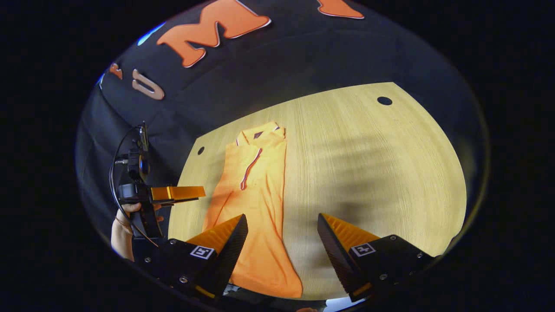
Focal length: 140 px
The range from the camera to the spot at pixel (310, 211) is 0.250 metres.
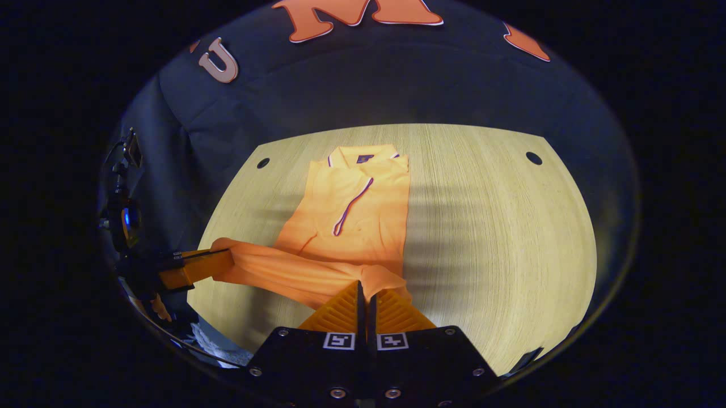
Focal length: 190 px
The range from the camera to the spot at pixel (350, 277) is 0.157 metres.
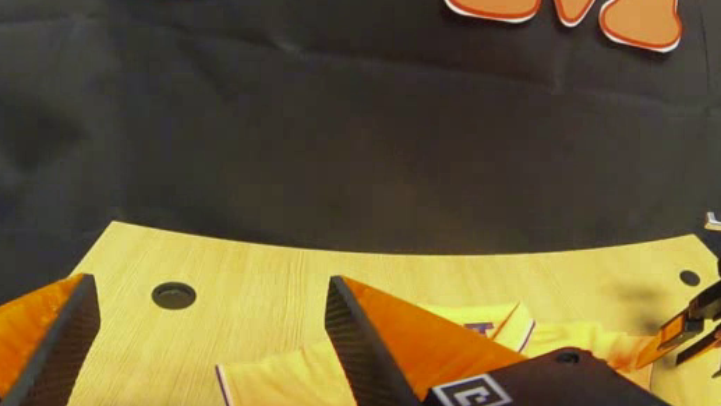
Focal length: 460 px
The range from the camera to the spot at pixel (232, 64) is 0.489 metres.
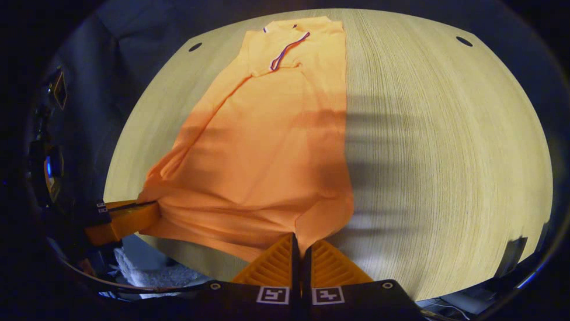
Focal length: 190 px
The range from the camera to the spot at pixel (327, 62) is 0.252 metres.
